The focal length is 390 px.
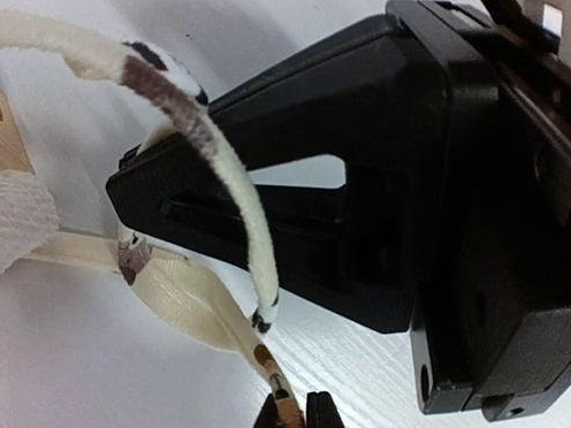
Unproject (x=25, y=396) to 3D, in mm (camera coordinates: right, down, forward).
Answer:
(-99, 69, 115)

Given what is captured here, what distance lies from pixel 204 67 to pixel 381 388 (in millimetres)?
154

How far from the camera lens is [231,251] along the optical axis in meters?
0.094

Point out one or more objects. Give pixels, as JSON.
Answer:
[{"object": "fluffy tie", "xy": [233, 193]}]

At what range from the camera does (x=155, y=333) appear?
13.3cm

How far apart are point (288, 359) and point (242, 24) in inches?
5.81

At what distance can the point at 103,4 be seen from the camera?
0.511 feet

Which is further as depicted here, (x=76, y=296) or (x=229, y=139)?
(x=76, y=296)

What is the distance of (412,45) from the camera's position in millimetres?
63

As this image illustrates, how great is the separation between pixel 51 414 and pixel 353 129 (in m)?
0.144

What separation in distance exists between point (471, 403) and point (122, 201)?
0.092 m

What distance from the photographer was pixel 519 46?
62 millimetres

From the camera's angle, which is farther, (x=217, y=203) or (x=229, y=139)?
(x=217, y=203)

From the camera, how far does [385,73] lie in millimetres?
57

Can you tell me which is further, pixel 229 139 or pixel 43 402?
pixel 43 402

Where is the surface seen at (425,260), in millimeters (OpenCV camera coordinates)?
(27, 9, 72)

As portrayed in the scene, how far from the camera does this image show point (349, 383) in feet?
0.470

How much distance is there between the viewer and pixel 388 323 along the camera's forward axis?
8.7cm
